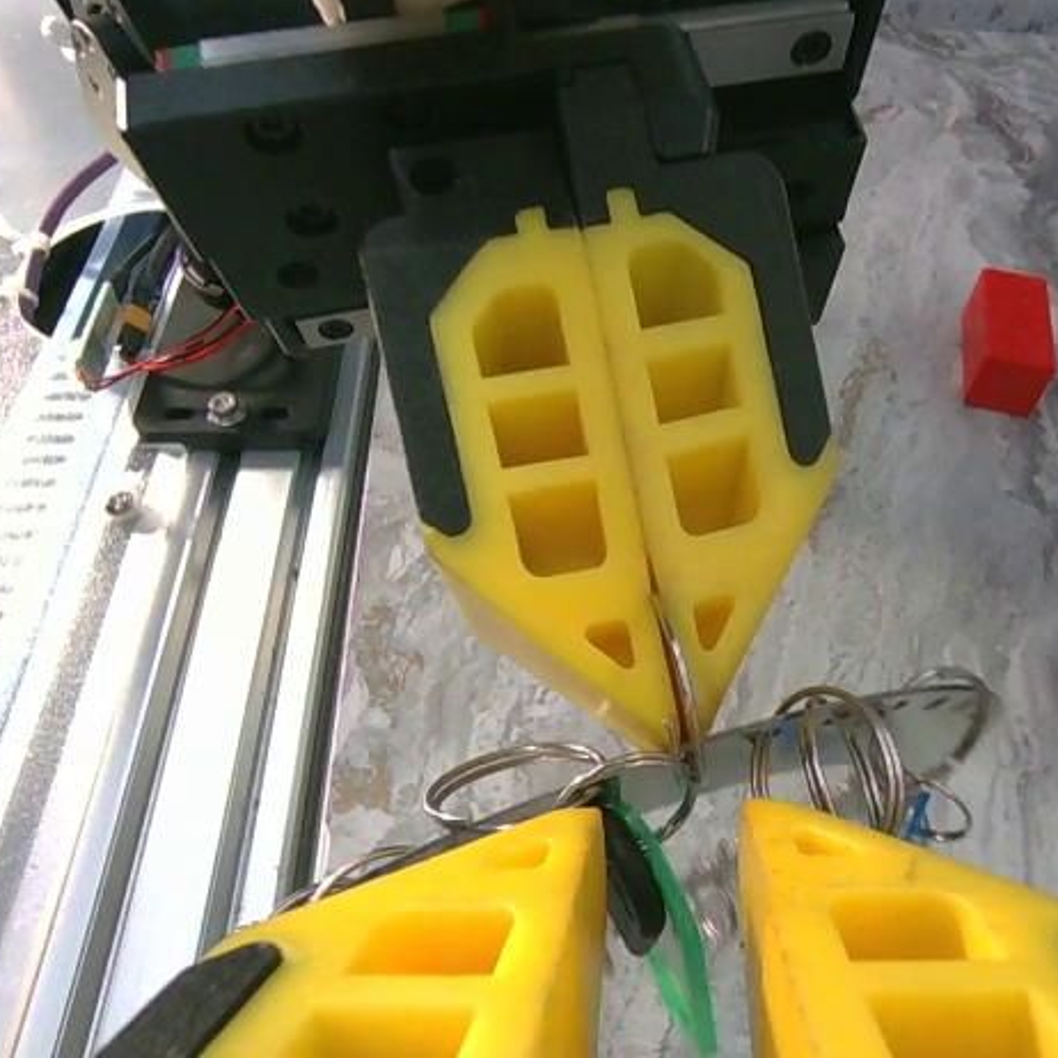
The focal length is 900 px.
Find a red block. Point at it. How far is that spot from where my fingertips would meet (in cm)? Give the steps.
Where the fingertips would meet: pixel (675, 848), depth: about 9.3 cm
Red block: pixel (1011, 365), depth: about 36.5 cm
Forward = object depth - fingertip depth = 36.5 - 9.3 = 27.2 cm
Right of the fingertips: about 14.1 cm
Down from the fingertips: about -9.4 cm
Straight-line distance = sqrt(forward^2 + right^2 + down^2) = sqrt(27.2^2 + 14.1^2 + (-9.4)^2) = 32.0 cm
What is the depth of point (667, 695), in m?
0.106
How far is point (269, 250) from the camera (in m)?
0.126
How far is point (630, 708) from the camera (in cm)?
10.5
